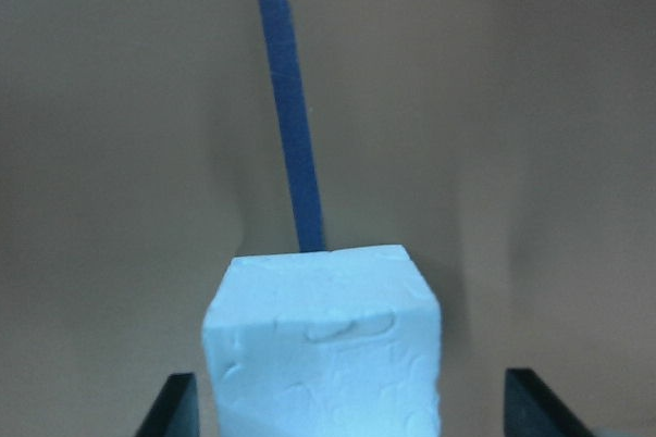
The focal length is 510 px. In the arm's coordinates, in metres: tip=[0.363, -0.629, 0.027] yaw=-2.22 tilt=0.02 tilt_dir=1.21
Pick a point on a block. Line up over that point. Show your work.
Block: pixel (323, 340)
Going straight down, the gripper lands at: (347, 382)
Error right in the picture ≈ -0.007 m
Error up in the picture ≈ 0.027 m
Picture right, in the arm's axes = (cos(yaw), sin(yaw)) = (cos(-2.22), sin(-2.22)) = (-0.605, -0.797)
Picture up, in the arm's axes = (-sin(yaw), cos(yaw)) = (0.797, -0.605)
Move = error right · picture right + error up · picture up = -0.007 · (-0.605, -0.797) + 0.027 · (0.797, -0.605) = (0.026, -0.011) m
Target = tip + move = (0.363, -0.629) + (0.026, -0.011) = (0.389, -0.640) m
Distance to move = √(0.026² + (-0.011)²) = 0.028 m
Lined up already (within 0.02 m)? 0.028 ≥ 0.02, so no
